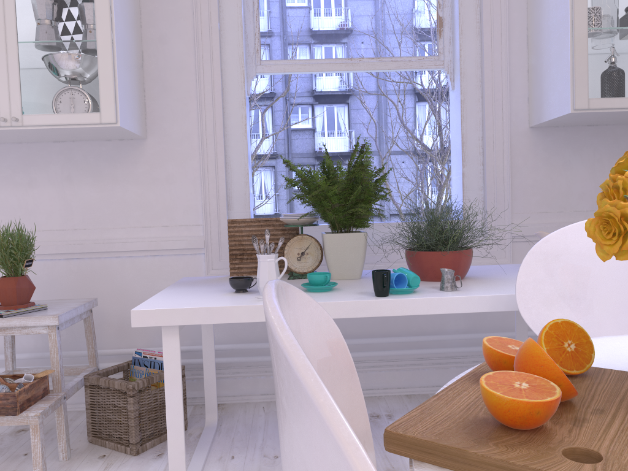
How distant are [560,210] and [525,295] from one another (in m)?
1.38

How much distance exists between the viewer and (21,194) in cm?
250

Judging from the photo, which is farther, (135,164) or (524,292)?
(135,164)

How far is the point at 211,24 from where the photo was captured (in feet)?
8.20

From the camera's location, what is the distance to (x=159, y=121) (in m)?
2.51

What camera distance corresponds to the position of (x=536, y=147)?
259 cm

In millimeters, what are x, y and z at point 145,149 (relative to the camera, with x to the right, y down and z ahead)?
(-782, -396, 2516)

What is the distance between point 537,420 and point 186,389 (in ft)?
7.37

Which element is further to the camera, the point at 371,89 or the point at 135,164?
the point at 371,89

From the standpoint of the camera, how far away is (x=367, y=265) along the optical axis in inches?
101

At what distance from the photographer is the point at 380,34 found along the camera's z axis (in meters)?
2.68

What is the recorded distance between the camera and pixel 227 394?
2.55 m

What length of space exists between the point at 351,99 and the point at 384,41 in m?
3.22

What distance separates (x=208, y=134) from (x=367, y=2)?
1.02m

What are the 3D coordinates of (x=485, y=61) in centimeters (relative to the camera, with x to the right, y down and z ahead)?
(81, -82, 256)

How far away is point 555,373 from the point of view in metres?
0.60

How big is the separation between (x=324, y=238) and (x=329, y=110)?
4.11 m

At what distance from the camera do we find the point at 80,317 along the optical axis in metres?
2.20

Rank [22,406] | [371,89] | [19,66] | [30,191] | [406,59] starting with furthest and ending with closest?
[371,89], [406,59], [30,191], [19,66], [22,406]

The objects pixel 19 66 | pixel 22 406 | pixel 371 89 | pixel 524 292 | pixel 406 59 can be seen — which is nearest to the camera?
pixel 524 292

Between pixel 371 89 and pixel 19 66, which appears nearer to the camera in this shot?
pixel 19 66

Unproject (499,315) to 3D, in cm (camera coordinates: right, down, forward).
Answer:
(89, 39, 262)

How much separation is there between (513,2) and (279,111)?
11.6 feet
